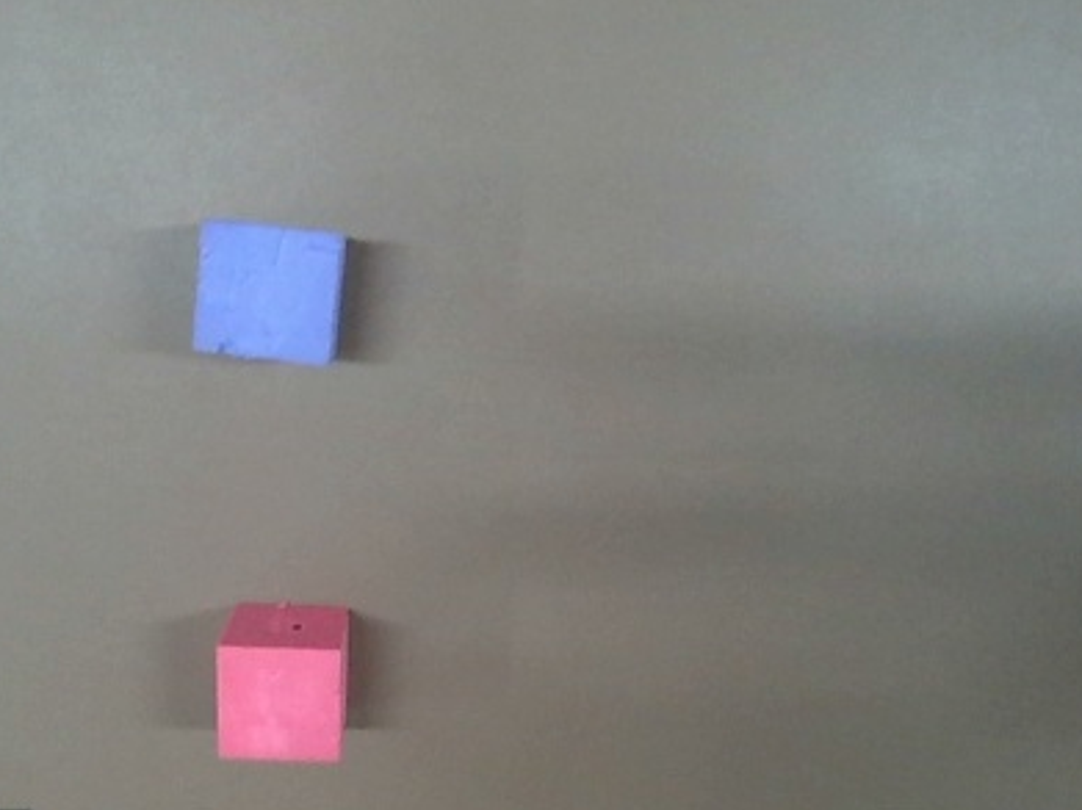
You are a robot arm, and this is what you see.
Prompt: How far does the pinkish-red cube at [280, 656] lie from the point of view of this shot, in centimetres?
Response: 51.6 centimetres.

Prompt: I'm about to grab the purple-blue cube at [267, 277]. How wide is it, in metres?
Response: 0.064 metres.

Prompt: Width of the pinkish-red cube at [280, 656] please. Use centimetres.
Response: 6.0 centimetres.

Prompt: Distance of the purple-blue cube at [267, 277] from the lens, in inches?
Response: 18.7 inches.

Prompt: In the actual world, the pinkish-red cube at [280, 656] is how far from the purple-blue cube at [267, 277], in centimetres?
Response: 17.9 centimetres.

